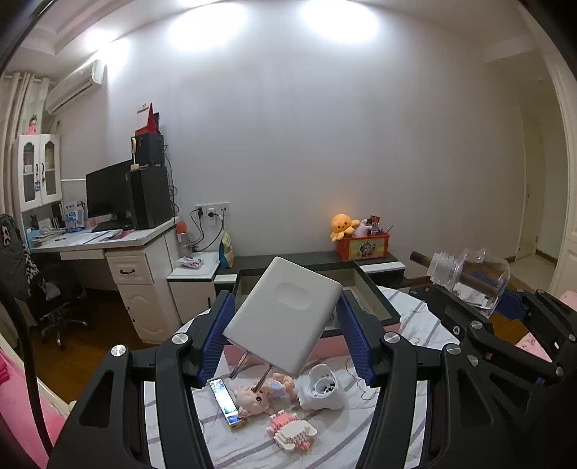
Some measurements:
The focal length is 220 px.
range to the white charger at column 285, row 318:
9.1 centimetres.
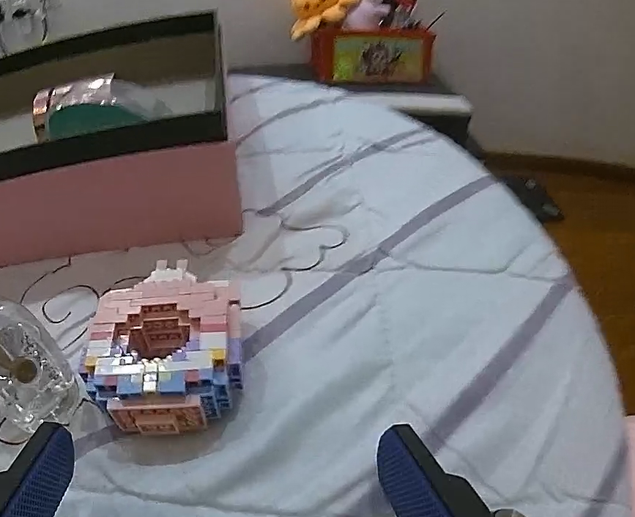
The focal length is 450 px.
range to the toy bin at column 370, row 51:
109.6 centimetres.
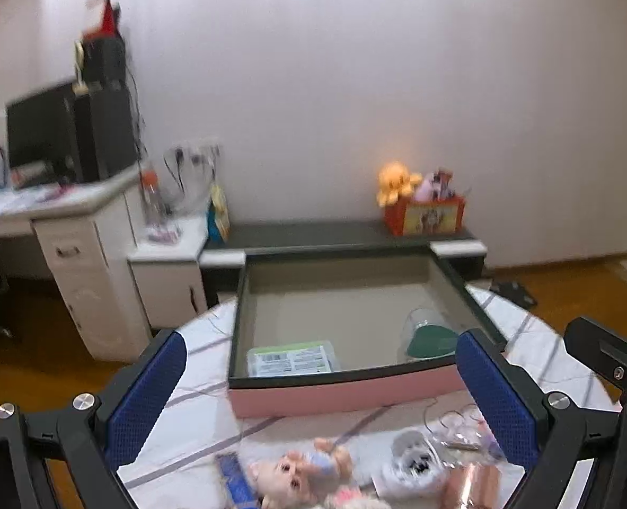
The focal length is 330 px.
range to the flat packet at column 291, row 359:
30.4 centimetres.
